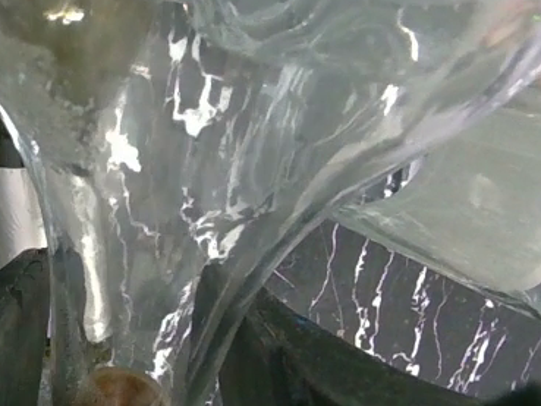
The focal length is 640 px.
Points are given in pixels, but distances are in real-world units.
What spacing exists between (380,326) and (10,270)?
332 mm

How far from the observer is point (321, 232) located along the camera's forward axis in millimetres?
351

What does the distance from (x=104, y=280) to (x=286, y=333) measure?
29 mm

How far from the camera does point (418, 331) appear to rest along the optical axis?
0.46 meters

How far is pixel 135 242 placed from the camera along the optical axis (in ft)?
0.32

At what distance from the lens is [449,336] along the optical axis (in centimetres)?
48.9

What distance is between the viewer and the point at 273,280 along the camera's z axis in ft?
1.11

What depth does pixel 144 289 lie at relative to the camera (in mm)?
101

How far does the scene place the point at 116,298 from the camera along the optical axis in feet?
0.33

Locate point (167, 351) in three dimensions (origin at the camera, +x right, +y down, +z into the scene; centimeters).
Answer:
(-1.7, 2.4, 10.4)

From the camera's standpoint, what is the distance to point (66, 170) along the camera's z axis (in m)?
0.09

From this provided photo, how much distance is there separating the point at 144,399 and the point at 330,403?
4.6 centimetres

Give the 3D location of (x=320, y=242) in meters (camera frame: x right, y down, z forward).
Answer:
(0.025, 0.021, 0.354)

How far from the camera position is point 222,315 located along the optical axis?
109 millimetres

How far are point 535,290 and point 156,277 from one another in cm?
16.9

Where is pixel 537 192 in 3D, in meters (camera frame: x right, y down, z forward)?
(0.087, -0.004, 0.234)
